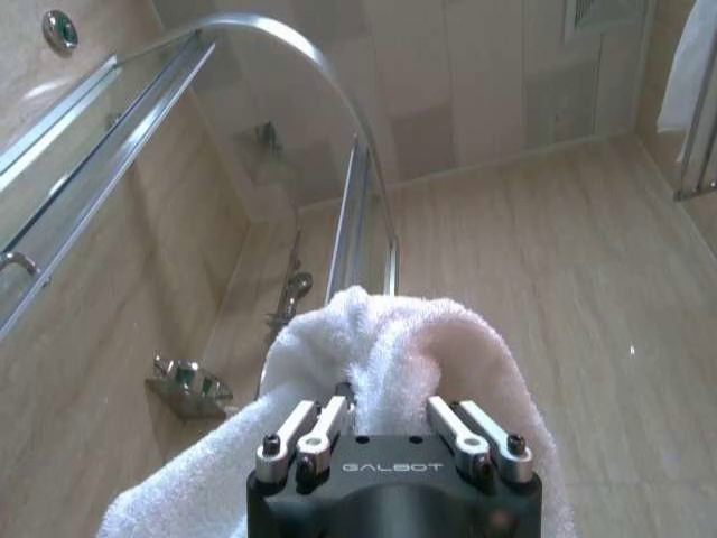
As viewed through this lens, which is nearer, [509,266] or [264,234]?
[509,266]

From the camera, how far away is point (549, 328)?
1.225 metres

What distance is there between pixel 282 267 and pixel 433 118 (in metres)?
0.872

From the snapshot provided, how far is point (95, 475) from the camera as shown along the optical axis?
109.6cm

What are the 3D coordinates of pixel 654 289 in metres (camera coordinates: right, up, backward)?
(0.965, -0.042, -1.196)

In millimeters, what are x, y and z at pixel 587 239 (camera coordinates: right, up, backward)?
(852, 96, -1374)

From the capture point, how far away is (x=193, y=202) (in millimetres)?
1637

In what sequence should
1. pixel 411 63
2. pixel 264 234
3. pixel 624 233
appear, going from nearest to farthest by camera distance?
pixel 624 233 < pixel 411 63 < pixel 264 234

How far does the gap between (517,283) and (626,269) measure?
0.358 metres

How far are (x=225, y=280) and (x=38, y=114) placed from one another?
2.818 feet

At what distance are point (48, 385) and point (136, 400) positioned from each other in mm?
282

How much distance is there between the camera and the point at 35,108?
1.047 m

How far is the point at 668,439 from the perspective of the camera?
3.130ft

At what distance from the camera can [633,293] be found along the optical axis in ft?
3.968

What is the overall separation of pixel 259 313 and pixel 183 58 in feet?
2.700

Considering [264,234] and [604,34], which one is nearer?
[604,34]

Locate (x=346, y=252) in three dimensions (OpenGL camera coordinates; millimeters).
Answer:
(-46, 45, -1077)

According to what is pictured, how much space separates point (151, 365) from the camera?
1.328 m

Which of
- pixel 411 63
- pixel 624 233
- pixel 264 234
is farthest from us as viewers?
pixel 264 234

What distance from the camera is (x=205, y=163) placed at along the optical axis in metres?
1.735

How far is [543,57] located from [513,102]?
0.543 ft

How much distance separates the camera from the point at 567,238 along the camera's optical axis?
4.610 feet
